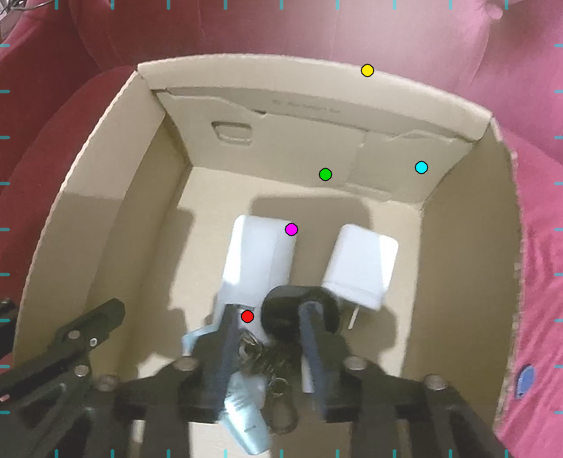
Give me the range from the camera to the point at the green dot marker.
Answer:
0.201 meters.
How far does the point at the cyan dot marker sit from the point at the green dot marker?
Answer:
0.072 meters.
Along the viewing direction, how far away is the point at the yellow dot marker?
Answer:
0.113 meters.
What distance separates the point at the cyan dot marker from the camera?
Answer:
0.164 meters.
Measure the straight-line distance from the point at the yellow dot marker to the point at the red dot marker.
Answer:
0.157 meters.
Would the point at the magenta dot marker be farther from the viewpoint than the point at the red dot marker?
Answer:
Yes.
